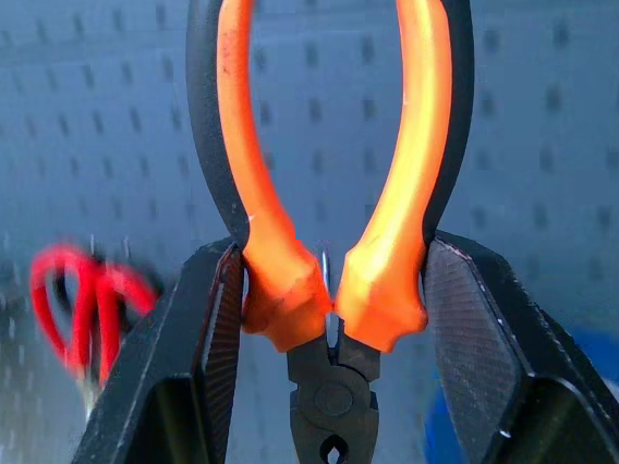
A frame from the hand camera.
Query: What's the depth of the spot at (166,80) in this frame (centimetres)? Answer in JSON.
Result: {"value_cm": 19.5}
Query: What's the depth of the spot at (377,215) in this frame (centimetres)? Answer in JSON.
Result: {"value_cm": 9.1}
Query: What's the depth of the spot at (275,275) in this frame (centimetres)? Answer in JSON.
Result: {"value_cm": 8.8}
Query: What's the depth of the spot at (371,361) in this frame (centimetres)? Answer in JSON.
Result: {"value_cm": 9.8}
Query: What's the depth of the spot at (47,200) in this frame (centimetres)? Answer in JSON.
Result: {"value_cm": 22.6}
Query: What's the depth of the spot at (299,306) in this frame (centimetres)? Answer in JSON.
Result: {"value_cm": 9.1}
